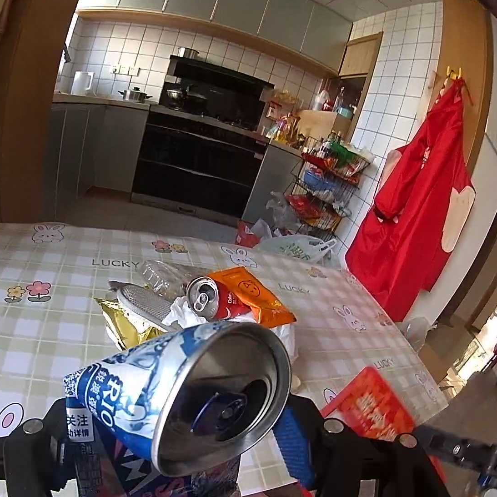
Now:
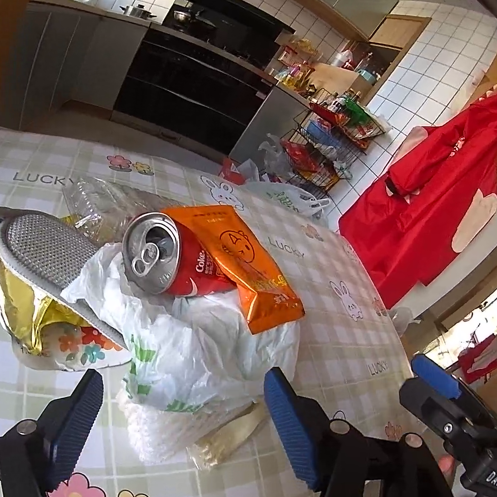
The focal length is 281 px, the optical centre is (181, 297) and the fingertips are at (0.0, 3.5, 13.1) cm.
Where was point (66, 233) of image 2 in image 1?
[151, 294]
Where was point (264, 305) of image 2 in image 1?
[267, 315]
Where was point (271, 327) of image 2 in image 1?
[273, 327]
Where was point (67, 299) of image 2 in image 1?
[165, 324]
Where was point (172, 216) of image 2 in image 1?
[211, 277]
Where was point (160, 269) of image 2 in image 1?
[209, 306]
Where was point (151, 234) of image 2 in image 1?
[201, 289]
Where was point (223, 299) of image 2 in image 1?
[245, 317]
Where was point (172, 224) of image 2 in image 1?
[212, 281]
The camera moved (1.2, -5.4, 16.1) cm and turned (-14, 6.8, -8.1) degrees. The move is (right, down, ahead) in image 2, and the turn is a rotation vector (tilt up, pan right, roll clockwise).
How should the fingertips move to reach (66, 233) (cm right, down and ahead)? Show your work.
In image 1: (151, 294)
Lens distortion: too large to triangulate
Depth by eye ≈ 19.5 cm
Right of the camera ≈ -8.7 cm
Down from the camera ≈ -4.9 cm
Offset = (right, down, depth) − fingertips = (-8.7, -4.9, 19.5) − (0.0, 3.5, 13.1) = (-8.7, -8.4, 6.4) cm
Would closing now pinch that exact spot? no
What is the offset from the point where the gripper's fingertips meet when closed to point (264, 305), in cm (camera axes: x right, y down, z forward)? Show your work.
In image 1: (267, 315)
Lens distortion: small
Corrected for the turn = (267, 315) rotated by (14, -6.8, 8.1) degrees = (234, 256)
Disparity in y = 256 − 305 = -49 px
Pixels from centre = 256 − 297 = -41 px
Depth = (focal length × move down − pixels from centre × move ahead) / disparity = (281 × (-5.4) − (-41) × 16.1) / (-49) = (-1517.4 − (-660.1)) / (-49) = -857.3 / (-49) = 17.5 cm
Right of the camera = (x − centre x) × depth / focal length = (264 − 181) × 17.5 / 281 = 5.2 cm
Down from the camera = (y − centre y) × depth / focal length = (305 − 297) × 17.5 / 281 = 0.5 cm
Offset = (right, down, depth) − fingertips = (5.2, 0.5, 17.5) − (0.0, 3.5, 13.1) = (5.2, -3.0, 4.4) cm
Would closing now pinch that exact spot? no
